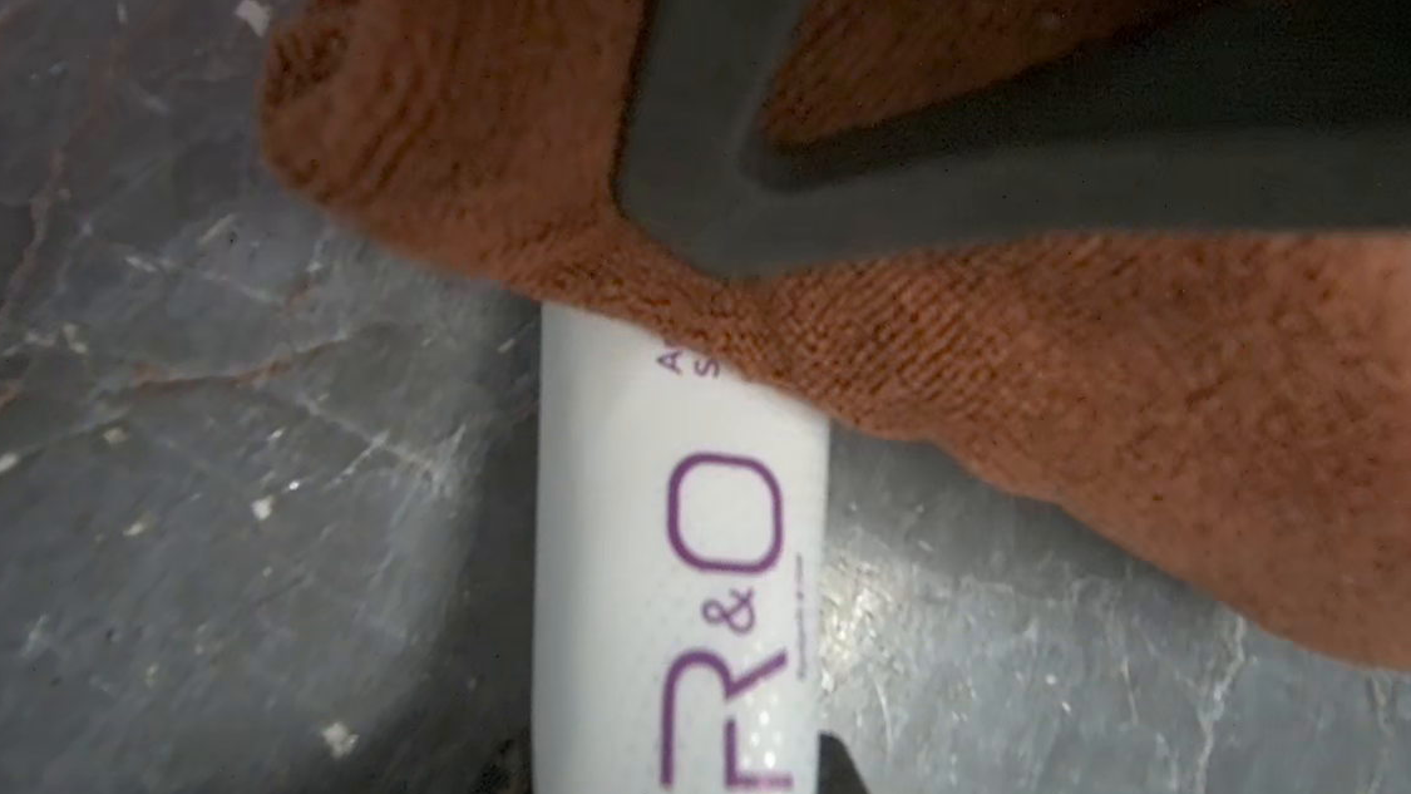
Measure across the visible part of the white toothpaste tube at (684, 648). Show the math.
Actual span ≈ 2.7 cm
Opposite edges: (535, 645), (811, 652)
Apparent span = √((811 - 535)² + (652 - 645)²) = 276 px
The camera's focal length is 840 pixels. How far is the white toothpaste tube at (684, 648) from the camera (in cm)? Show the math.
Distance = focal length × actual span / apparent span = 840 × 2.7 / 276 = 8.2 cm
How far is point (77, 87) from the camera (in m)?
0.10
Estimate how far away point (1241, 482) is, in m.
0.09
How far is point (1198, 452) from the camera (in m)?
0.08
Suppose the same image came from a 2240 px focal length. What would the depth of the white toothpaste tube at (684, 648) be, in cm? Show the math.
Distance = focal length × actual span / apparent span = 2240 × 2.7 / 276 = 21.9 cm
